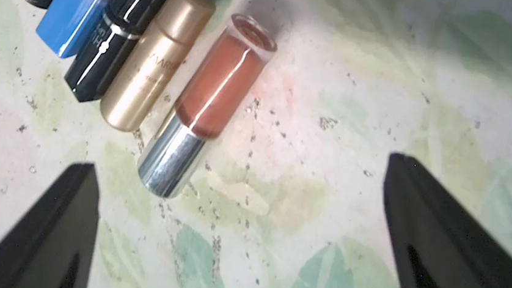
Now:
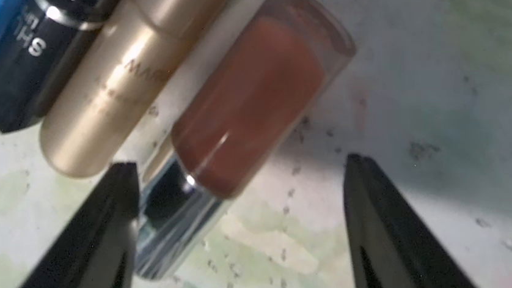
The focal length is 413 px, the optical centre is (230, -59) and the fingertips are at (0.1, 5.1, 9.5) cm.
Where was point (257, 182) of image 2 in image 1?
[227, 142]
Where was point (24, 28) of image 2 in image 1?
[97, 36]
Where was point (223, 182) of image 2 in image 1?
[205, 131]
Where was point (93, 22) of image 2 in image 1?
[134, 34]
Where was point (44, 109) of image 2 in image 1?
[104, 87]
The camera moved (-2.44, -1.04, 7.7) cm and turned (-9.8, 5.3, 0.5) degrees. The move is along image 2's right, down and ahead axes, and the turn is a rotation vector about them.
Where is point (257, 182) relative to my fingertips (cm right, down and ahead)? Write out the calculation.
In image 1: (227, 142)
Lens distortion: small
Corrected for the turn = (227, 142) rotated by (9.8, -5.3, -0.5) degrees = (191, 61)
Parallax in y = 61 − 182 = -121 px
Pixels from centre = 61 − (-59) = 120 px
Depth = (focal length × move down − pixels from centre × move ahead) ÷ parallax = (413 × (-1.04) − 120 × 7.7) ÷ (-121) = (-429.52 − 924) ÷ (-121) = -1353.52 ÷ (-121) = 11.2 cm
Right of the camera ≈ 0.7 cm
Down from the camera ≈ 6.1 cm
Offset = (right, down, depth) − fingertips = (0.7, 6.1, 11.2) − (0.1, 5.1, 9.5) = (0.6, 1.0, 1.7) cm
Between the fingers? maybe
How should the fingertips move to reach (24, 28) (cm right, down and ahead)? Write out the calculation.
In image 1: (97, 36)
Lens distortion: small, but non-square pixels can throw off triangulation
Depth by eye ≈ 9.7 cm
Right of the camera = (x − centre x) × depth ÷ focal length = (24 − 230) × 9.7 ÷ 413 = -4.8 cm
Down from the camera = (y − centre y) × depth ÷ focal length = (28 − (-59)) × 9.7 ÷ 413 = 2.0 cm
Offset = (right, down, depth) − fingertips = (-4.8, 2.0, 9.7) − (0.1, 5.1, 9.5) = (-4.9, -3.1, 0.2) cm
Between the fingers? no
